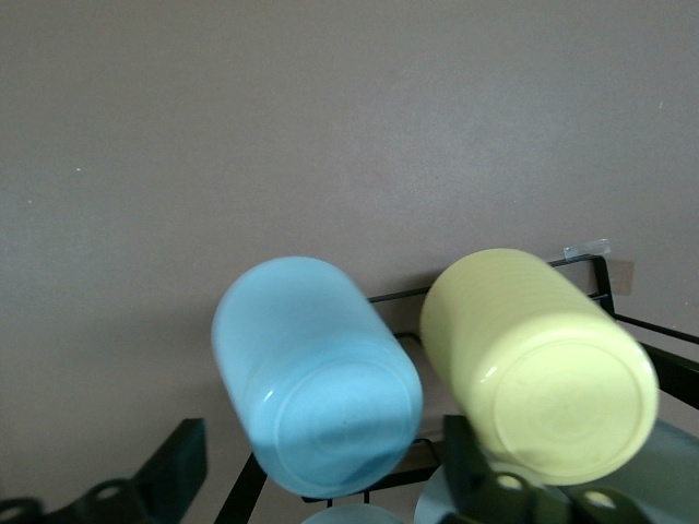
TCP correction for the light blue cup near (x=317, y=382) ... 1 mm left, 29 mm up
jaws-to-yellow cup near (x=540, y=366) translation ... 67 mm right, 35 mm up, 34 mm back
